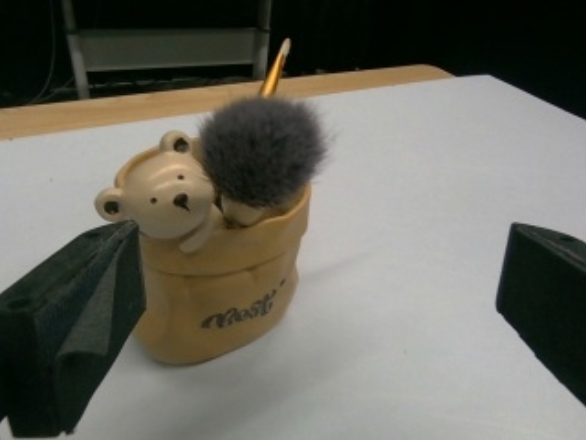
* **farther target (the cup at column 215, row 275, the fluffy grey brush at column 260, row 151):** The cup.
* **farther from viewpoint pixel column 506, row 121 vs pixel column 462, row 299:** Pixel column 506, row 121.
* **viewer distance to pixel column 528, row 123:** 458 mm.
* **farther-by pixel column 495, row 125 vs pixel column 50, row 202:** 197 mm.
